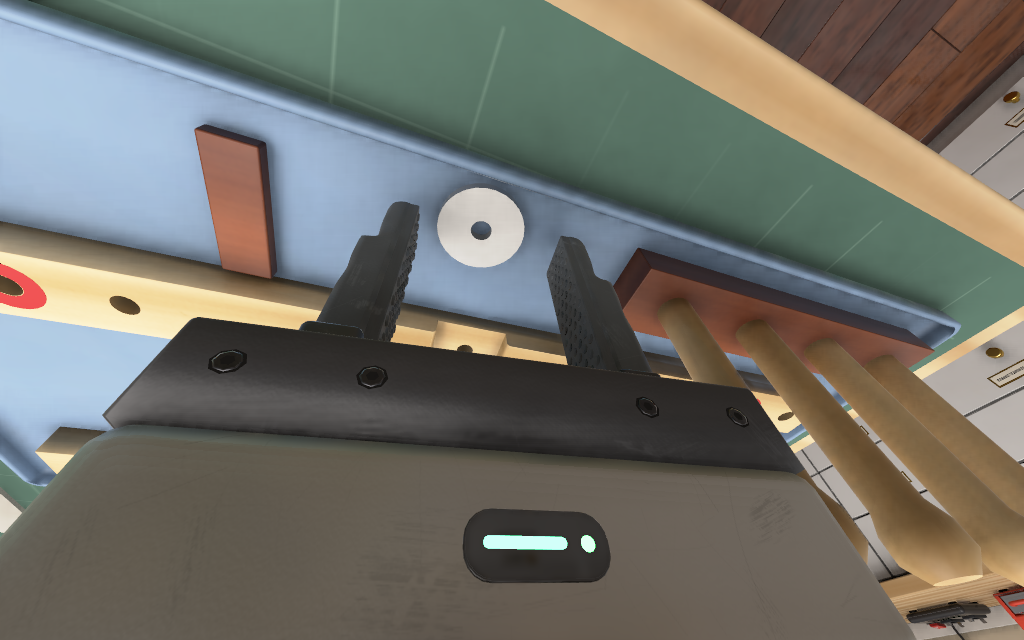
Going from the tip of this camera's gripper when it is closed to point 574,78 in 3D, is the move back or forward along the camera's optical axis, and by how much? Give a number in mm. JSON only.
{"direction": "back", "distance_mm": 19}

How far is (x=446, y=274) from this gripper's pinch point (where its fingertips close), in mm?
37

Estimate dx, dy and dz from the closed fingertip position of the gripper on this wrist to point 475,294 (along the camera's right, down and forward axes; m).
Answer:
(-0.009, 0.019, 0.037)

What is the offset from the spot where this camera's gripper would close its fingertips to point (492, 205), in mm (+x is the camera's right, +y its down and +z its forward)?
(2, -15, 1)

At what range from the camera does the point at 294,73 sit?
0.124 meters

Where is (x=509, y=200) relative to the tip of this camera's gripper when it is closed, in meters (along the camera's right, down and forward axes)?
(0.009, -0.017, 0.000)

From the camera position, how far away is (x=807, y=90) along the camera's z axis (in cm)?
13.8

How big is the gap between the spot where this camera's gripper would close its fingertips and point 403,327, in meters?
0.061

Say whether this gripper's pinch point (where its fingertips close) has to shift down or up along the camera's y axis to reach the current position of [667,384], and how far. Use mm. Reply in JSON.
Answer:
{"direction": "down", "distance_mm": 46}

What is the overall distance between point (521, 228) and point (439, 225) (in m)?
0.036

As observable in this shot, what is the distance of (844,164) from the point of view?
158 millimetres

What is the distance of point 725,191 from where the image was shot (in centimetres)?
16.3

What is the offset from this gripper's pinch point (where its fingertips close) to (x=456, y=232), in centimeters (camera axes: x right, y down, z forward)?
(-1.4, -0.6, 0.8)

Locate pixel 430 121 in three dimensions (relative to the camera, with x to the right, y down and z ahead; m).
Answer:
(-0.031, -0.076, 0.137)

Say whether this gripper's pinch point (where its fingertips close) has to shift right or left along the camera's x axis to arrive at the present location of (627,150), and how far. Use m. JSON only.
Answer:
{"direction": "right", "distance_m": 0.058}

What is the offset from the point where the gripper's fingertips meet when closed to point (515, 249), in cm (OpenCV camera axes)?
(1.2, 0.0, 1.6)

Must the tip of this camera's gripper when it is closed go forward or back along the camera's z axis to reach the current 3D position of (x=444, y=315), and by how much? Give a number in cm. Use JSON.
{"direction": "forward", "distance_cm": 4.0}

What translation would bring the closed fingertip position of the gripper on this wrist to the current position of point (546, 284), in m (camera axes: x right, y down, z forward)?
(0.028, 0.014, 0.036)

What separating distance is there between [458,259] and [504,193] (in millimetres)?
37

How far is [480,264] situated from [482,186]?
3.6 centimetres
